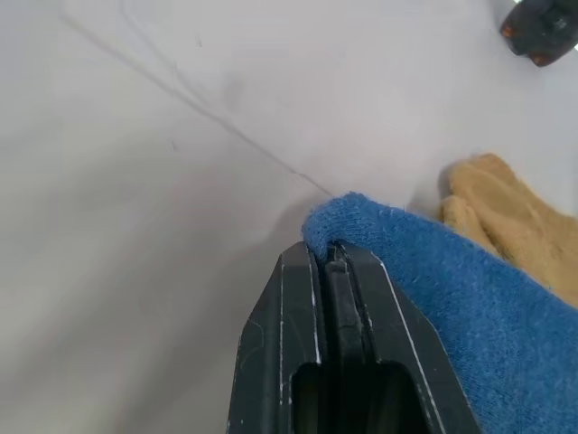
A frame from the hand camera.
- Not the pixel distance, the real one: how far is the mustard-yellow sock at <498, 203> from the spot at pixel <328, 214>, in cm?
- roughly 13.0cm
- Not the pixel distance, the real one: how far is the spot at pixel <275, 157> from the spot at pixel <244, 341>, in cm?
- roughly 10.6cm
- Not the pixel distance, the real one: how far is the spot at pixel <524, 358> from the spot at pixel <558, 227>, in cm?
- roughly 14.1cm
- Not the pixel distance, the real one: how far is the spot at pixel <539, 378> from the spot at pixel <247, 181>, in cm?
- roughly 11.3cm
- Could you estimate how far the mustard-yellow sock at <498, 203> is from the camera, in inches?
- It's about 7.1in away.
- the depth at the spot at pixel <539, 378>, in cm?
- It's roughly 9.7cm from the lens.
